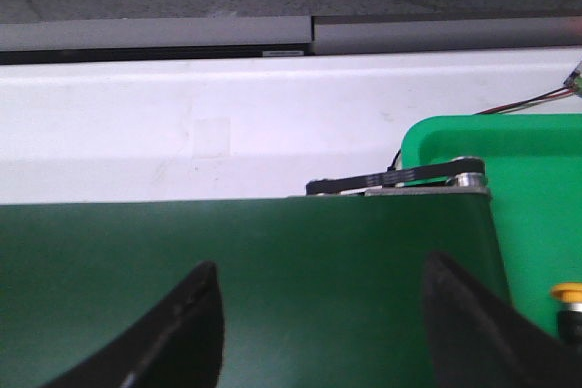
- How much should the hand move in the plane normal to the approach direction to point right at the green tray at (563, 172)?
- It's 18.7cm right and 7.3cm down in the gripper's frame.
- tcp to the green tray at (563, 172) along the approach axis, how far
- About 26.1cm, forward only.
